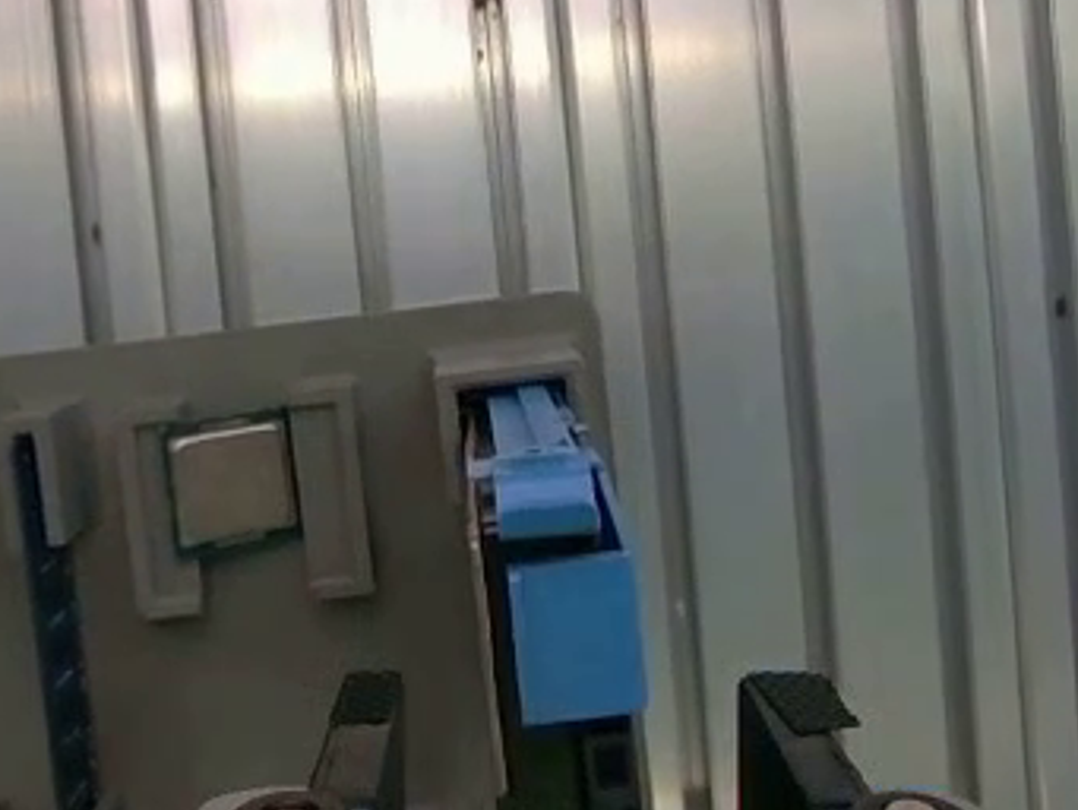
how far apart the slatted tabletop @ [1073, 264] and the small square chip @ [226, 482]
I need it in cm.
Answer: Approximately 25.3 cm.
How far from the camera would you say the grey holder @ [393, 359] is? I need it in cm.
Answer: Approximately 35.2 cm.
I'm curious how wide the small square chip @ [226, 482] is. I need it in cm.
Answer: Approximately 3.3 cm.
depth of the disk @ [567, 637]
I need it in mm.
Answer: Approximately 203 mm.
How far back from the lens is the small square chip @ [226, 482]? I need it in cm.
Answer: Approximately 34.3 cm.
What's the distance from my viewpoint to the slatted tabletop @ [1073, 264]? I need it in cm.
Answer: Approximately 37.1 cm.
